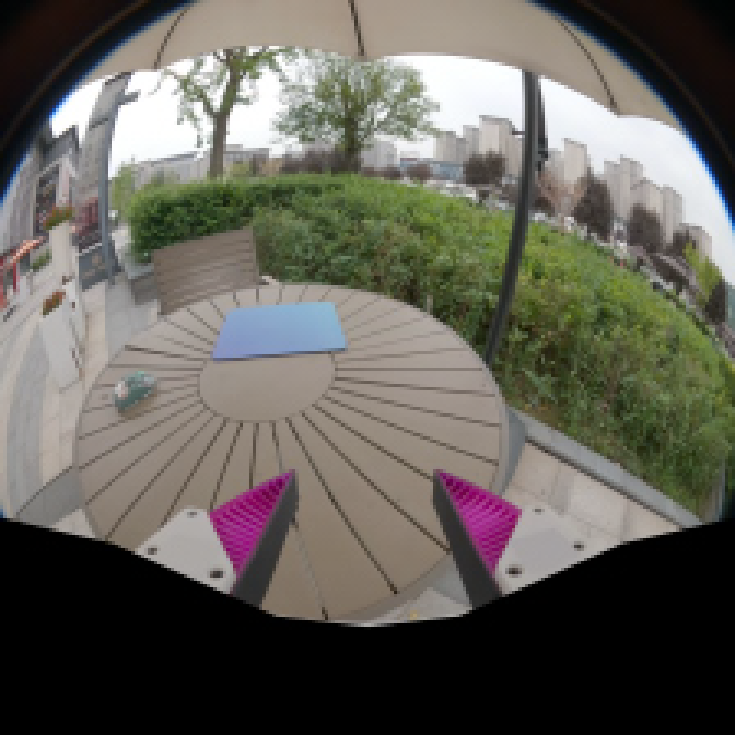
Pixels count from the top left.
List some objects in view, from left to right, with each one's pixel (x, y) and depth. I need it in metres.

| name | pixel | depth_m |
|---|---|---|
| teal patterned object | [139, 385] | 0.369 |
| brown wooden chair | [185, 273] | 0.975 |
| blue rectangular mat | [303, 326] | 0.579 |

